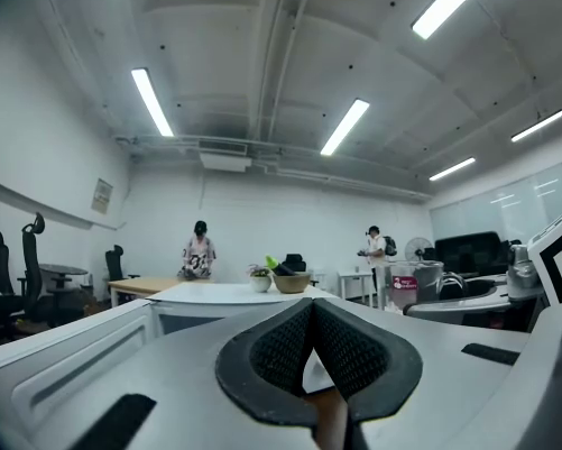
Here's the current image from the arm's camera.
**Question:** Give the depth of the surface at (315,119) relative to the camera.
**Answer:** Around 113.1 in.

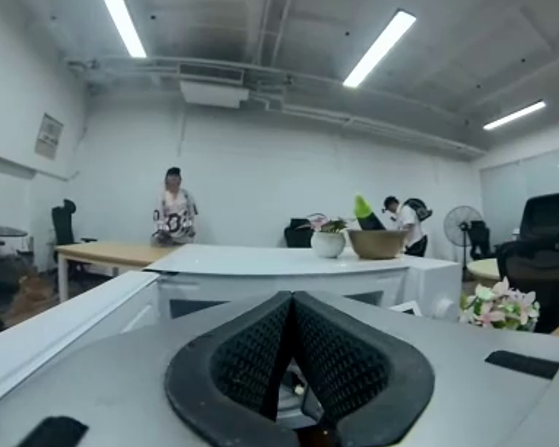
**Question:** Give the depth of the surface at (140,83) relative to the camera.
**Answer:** Around 115.0 in.

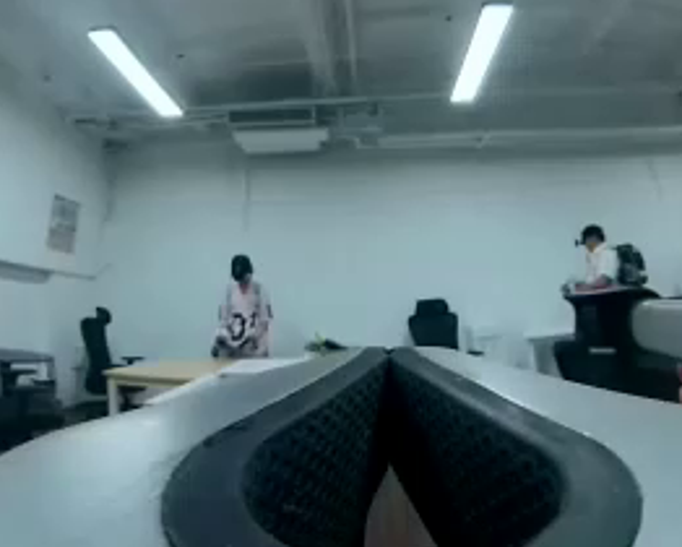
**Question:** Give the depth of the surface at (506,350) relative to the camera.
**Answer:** Around 159.4 in.

